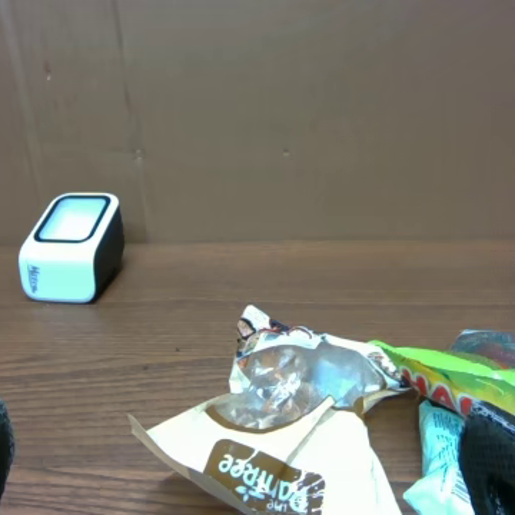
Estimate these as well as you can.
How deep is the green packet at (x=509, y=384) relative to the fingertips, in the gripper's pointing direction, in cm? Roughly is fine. approx. 14 cm
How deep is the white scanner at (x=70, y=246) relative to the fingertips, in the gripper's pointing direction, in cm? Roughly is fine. approx. 39 cm
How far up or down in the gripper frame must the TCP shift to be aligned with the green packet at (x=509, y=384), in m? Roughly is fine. down: 0.11 m
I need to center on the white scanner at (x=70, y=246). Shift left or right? left
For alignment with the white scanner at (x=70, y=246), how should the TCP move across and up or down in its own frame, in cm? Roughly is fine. left: 18 cm and down: 13 cm
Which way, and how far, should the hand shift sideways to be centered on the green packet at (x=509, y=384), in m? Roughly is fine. right: 0.16 m
